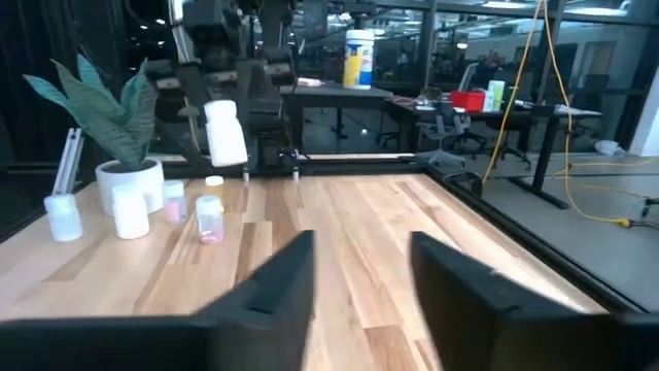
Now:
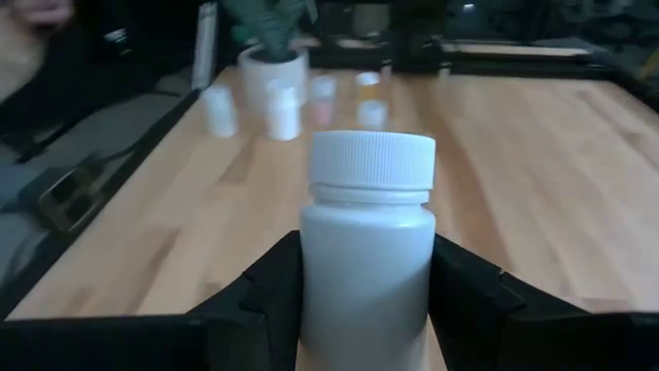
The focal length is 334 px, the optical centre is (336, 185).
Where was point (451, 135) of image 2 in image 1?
[293, 221]
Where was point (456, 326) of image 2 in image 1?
on the gripper
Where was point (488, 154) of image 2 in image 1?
[317, 232]
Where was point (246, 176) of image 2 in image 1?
[79, 273]
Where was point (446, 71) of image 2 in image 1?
[296, 174]
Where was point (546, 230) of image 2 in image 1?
[348, 282]
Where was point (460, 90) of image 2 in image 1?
[308, 187]
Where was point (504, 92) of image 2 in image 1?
[343, 186]
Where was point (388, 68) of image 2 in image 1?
[247, 174]
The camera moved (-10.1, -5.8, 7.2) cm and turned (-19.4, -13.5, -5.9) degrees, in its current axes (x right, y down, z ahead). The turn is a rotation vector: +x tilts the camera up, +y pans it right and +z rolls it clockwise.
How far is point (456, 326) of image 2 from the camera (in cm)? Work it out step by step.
In image 1: it moves with the camera, so can't triangulate
Depth by eye ≈ 7.7 cm
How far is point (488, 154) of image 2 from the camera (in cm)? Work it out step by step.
In image 1: (317, 232)
Lens distortion: small
Without the rotation = (317, 232) rotated by (19.4, 13.5, 5.9) degrees = (398, 119)
Parallax in x = 398 − 488 = -90 px
Pixels from centre = 398 − 336 = 62 px
Depth = (focal length × move right − pixels from centre × move ahead) ÷ parallax = (334 × (-10.1) − 62 × 7.2) ÷ (-90) = (-3373.4 − 446.4) ÷ (-90) = -3819.8 ÷ (-90) = 42.4 cm
